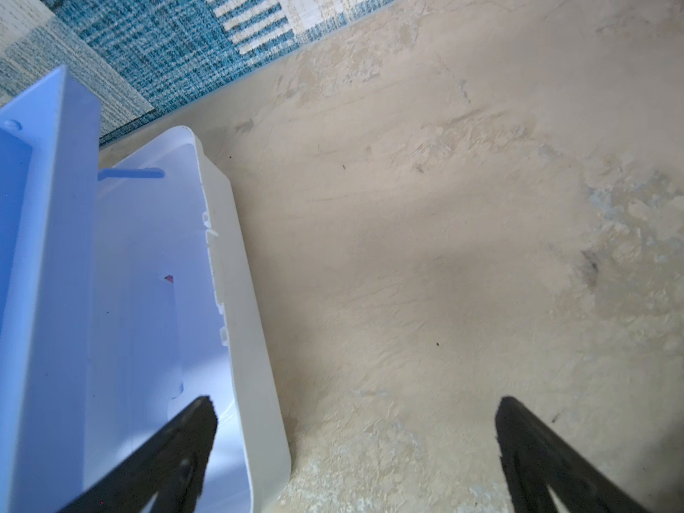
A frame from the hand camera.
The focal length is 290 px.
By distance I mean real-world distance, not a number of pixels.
distance pixel (176,345) to pixel (228,403): 3 in
depth at pixel (476,353): 7 in
Distance (pixel (640,115), pixel (242,406)): 12 in
line length pixel (266,133) to pixel (386,492): 11 in
camera depth of pixel (228,403): 8 in
depth at pixel (386,492): 6 in
